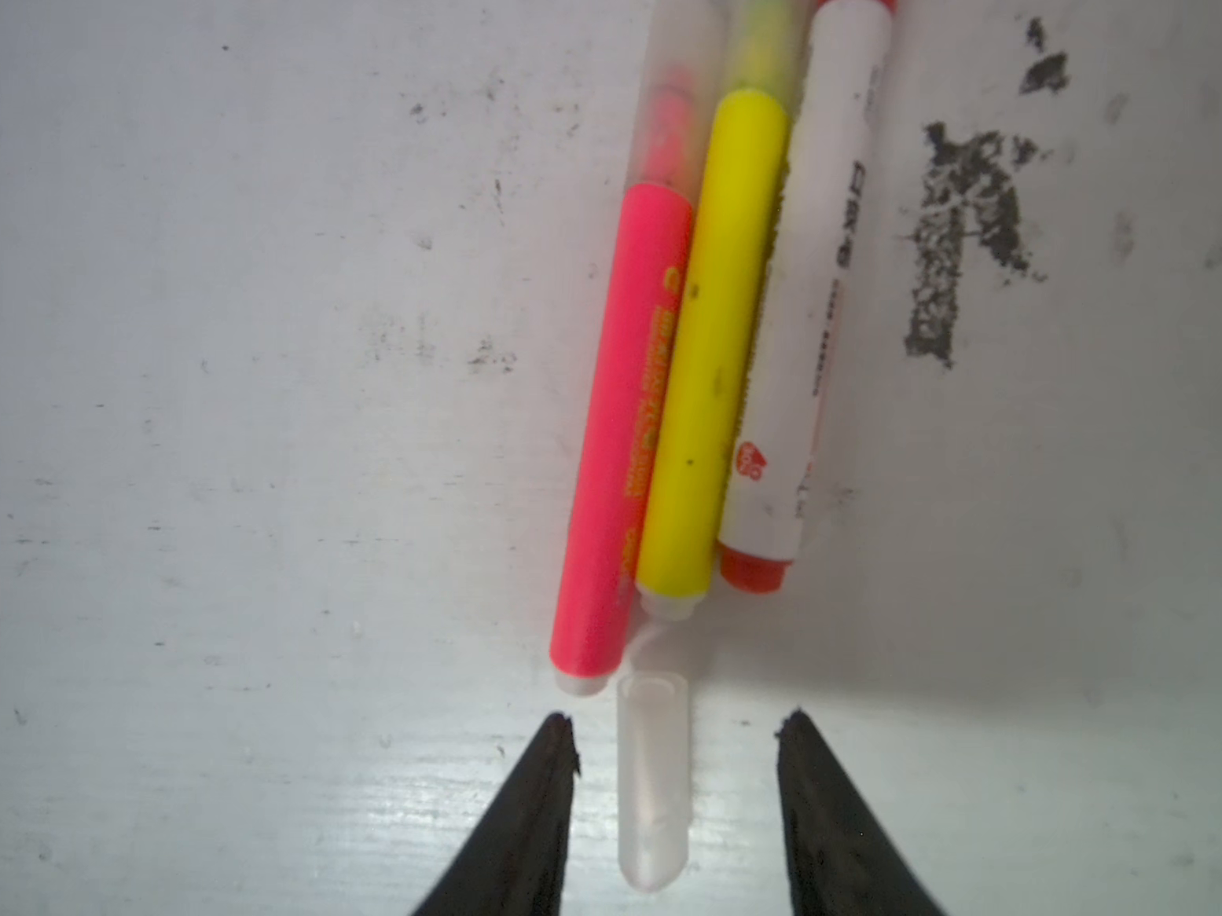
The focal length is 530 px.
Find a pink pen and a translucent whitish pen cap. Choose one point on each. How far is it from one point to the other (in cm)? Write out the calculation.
Pink pen: pixel (688, 34), depth ≈ 11.5 cm
Translucent whitish pen cap: pixel (651, 691), depth ≈ 12.0 cm
Difference across the image ≈ 13.6 cm
Depth difference = 12.0 - 11.5 = 0.5 cm
Distance = √(difference across the image² + depth difference²) = √(13.6² + 0.5²) = 13.6 cm
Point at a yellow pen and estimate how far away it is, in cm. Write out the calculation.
Location: (729, 207)
Opposite edges: (684, 286), (757, 299)
Size in the image = √((757 - 684)² + (299 - 286)²) = 74 px
Real size ≈ 1.5 cm
Depth = focal length × real size / size in the image = 530 × 1.5 / 74 = 10.7 cm
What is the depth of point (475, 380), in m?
0.12
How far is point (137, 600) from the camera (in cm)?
13.2
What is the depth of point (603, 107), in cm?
11.8
